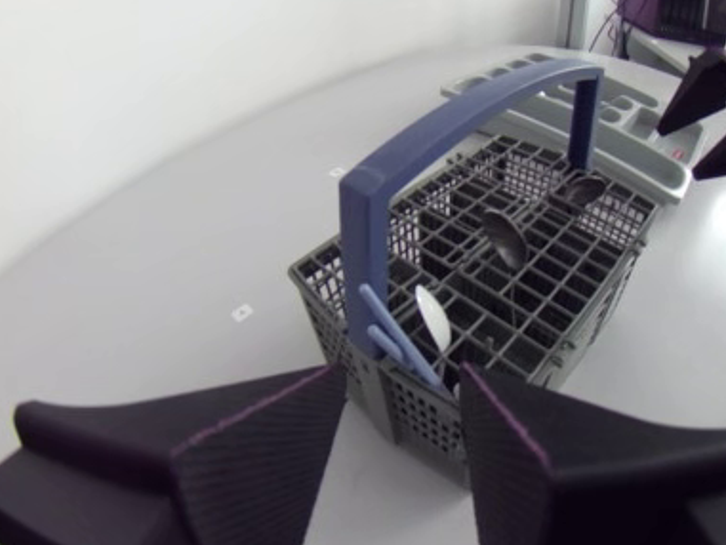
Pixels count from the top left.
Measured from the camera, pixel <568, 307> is 21.4 cm away.
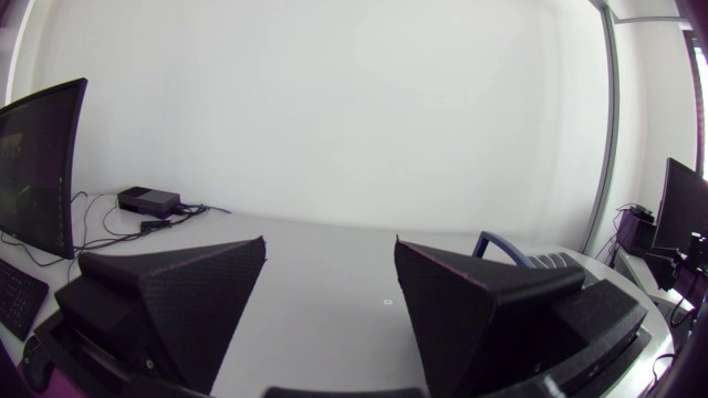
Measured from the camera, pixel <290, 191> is 81.3 cm away.
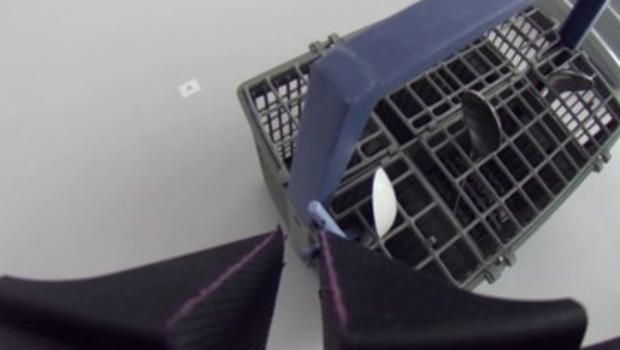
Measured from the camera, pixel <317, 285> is 27.4 cm away.
